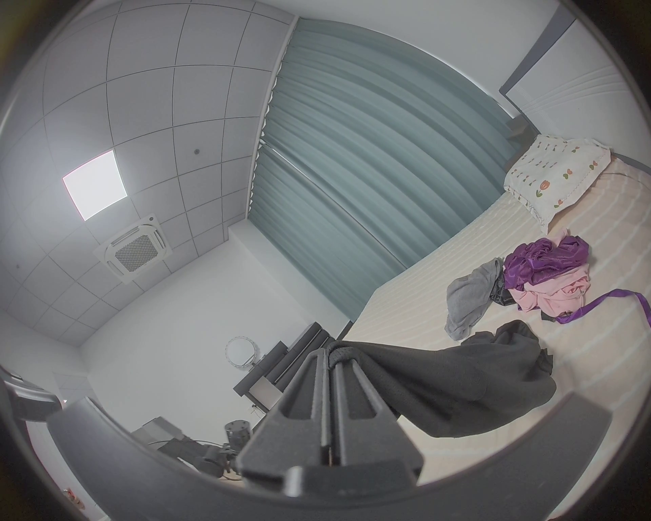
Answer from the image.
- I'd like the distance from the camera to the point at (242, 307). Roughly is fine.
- 9 feet
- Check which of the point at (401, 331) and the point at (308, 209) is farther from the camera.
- the point at (308, 209)
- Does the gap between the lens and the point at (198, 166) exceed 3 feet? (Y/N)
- Y
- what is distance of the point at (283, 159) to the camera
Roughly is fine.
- 7 feet
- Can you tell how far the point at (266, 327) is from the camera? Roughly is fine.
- 9 feet
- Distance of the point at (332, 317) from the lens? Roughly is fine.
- 10 feet
